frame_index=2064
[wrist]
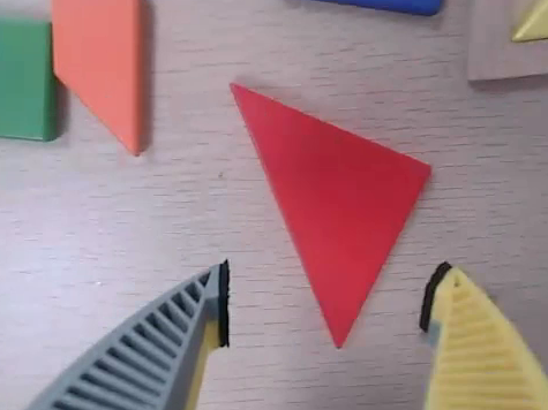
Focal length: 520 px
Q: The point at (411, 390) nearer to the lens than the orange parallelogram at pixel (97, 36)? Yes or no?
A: no
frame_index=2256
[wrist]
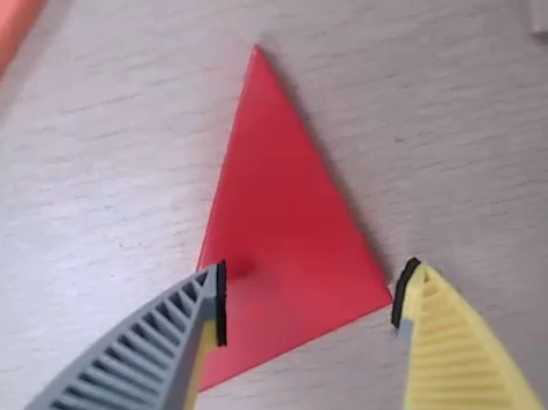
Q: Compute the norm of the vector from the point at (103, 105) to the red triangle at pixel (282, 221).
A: around 51 mm
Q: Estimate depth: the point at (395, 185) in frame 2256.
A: around 131 mm
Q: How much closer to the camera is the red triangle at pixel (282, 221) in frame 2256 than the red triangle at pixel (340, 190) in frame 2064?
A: 39 mm
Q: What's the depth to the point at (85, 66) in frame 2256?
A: around 121 mm
